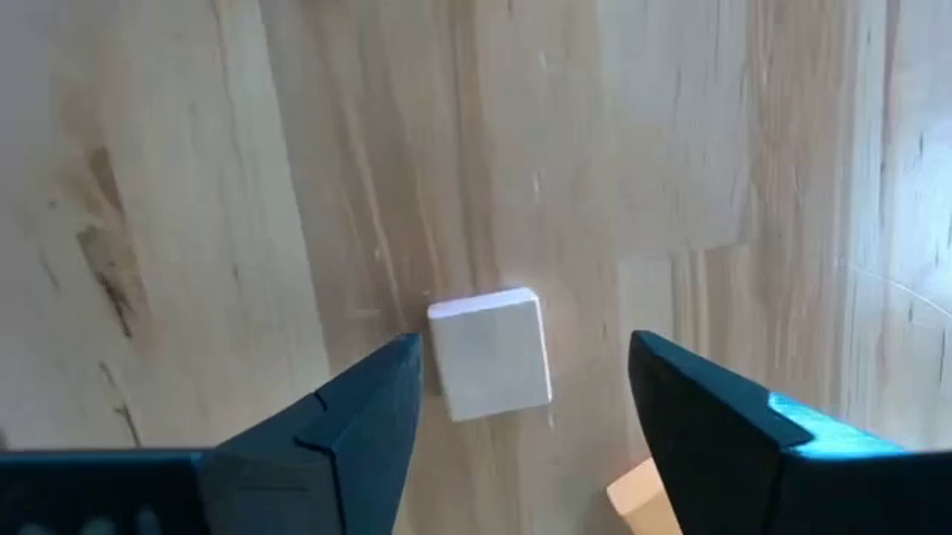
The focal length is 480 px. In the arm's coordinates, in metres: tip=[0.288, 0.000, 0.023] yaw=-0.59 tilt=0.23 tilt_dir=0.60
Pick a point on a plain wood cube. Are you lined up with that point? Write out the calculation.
Plain wood cube: pixel (484, 326)
Spot straight below the gripper: (511, 315)
Gap right in the picture ≈ -0.008 m
Gap up in the picture ≈ -0.003 m
Picture right, in the arm's axes = (cos(yaw), sin(yaw)) = (cos(-0.59), sin(-0.59)) = (0.831, -0.556)
Picture up, in the arm's axes = (-sin(yaw), cos(yaw)) = (0.556, 0.831)
Move = gap right × picture right + gap up × picture up = -0.008 × (0.831, -0.556) + (-0.003) × (0.556, 0.831) = (-0.008, 0.002) m
Goal = tip + move = (0.288, 0.000) + (-0.008, 0.002) = (0.280, 0.002) m
Length of the move = √((-0.008)² + 0.002²) = 0.008 m
Lined up (within 0.02 m)? 0.008 < 0.02, so yes
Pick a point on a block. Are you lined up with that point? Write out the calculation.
Block: pixel (635, 492)
Spot straight below the gripper: (511, 315)
Gap right in the picture ≈ 0.040 m
Gap up in the picture ≈ -0.056 m
Picture right, in the arm's axes = (cos(yaw), sin(yaw)) = (cos(-0.59), sin(-0.59)) = (0.831, -0.556)
Picture up, in the arm's axes = (-sin(yaw), cos(yaw)) = (0.556, 0.831)
Move = gap right × picture right + gap up × picture up = 0.040 × (0.831, -0.556) + (-0.056) × (0.556, 0.831) = (0.002, -0.069) m
Goal = tip + move = (0.288, 0.000) + (0.002, -0.069) = (0.290, -0.069) m
Length of the move = √(0.002² + (-0.069)²) = 0.069 m
Lined up (within 0.02 m)? 0.069 ≥ 0.02, so no
